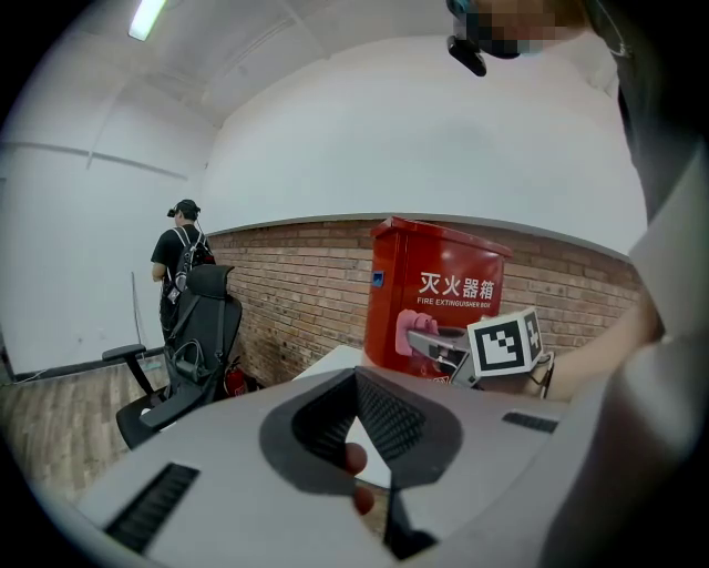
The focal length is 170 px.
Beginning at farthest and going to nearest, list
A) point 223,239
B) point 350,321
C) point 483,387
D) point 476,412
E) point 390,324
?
1. point 223,239
2. point 350,321
3. point 390,324
4. point 483,387
5. point 476,412

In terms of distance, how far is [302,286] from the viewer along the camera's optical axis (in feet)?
3.391

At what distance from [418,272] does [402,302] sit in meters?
0.069

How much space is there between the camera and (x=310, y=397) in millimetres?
72

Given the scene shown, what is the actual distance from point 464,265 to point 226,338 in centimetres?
91.7

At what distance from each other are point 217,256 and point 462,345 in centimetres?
211.9

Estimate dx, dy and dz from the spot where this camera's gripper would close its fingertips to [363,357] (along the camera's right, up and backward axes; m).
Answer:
(0.024, -0.169, -0.381)

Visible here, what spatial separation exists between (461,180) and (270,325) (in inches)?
56.34

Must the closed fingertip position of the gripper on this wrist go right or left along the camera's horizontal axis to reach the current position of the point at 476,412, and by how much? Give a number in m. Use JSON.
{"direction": "right", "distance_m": 0.043}

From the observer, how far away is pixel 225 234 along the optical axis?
4.688ft

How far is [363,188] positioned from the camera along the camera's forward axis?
70.9 cm

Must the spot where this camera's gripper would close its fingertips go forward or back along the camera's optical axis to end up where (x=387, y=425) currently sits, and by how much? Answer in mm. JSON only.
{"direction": "back", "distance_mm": 37}

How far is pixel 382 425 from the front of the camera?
0.250 feet

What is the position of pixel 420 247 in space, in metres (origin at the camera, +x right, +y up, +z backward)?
(0.136, 0.076, -0.324)

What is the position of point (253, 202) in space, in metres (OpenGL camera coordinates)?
(-0.721, 0.596, -1.028)

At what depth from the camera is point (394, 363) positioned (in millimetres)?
337

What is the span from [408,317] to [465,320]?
185mm

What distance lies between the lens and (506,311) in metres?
0.604

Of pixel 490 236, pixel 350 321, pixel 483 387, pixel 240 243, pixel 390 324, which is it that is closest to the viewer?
pixel 483 387

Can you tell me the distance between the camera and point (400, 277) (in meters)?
0.325

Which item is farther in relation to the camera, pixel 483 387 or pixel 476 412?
pixel 483 387

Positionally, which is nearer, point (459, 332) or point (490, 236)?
point (459, 332)

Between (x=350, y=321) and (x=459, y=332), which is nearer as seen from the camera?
(x=459, y=332)

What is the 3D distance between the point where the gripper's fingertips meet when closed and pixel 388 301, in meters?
0.238

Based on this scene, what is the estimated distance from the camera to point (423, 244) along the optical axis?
325mm

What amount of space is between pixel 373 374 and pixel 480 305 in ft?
1.301

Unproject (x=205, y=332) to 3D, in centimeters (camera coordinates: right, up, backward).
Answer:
(-72.1, -22.9, -64.4)
